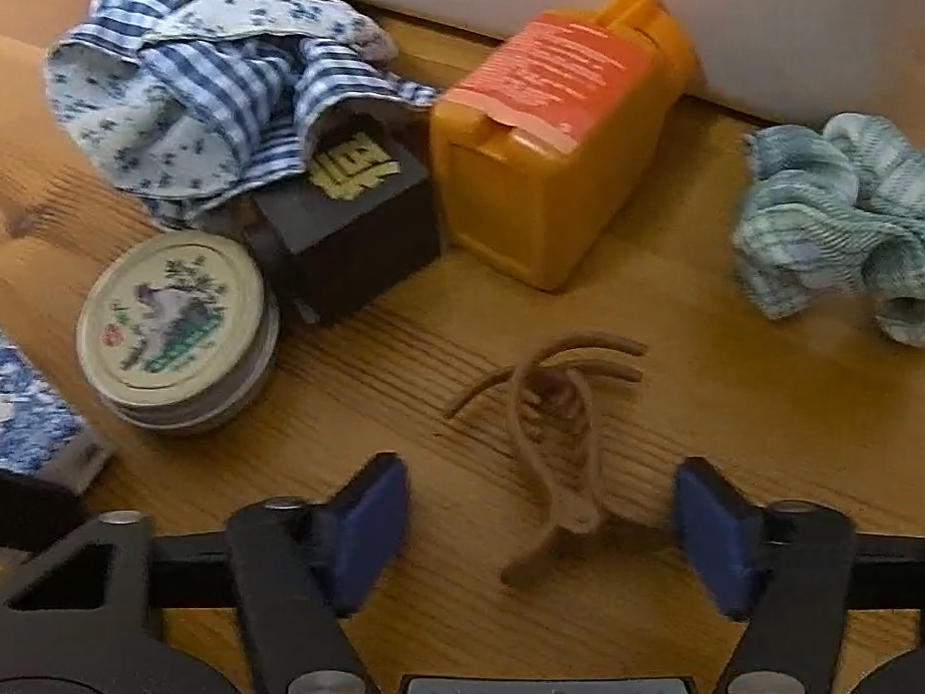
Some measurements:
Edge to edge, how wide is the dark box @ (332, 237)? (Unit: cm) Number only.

4.6

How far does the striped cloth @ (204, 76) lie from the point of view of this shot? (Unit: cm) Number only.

16.7

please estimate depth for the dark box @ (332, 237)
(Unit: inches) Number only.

6.7

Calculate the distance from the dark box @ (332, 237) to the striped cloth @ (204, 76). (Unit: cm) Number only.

5.3

